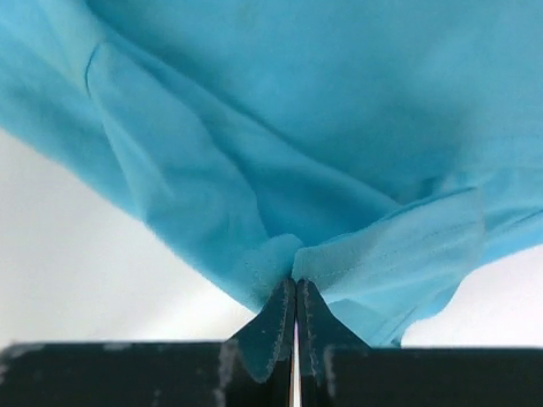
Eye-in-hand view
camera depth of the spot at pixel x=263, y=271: 18.1cm
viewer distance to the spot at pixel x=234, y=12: 16.9cm
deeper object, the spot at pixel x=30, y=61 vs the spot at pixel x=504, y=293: the spot at pixel x=504, y=293
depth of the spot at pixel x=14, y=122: 18.5cm
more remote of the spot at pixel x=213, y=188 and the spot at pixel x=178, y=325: the spot at pixel x=178, y=325
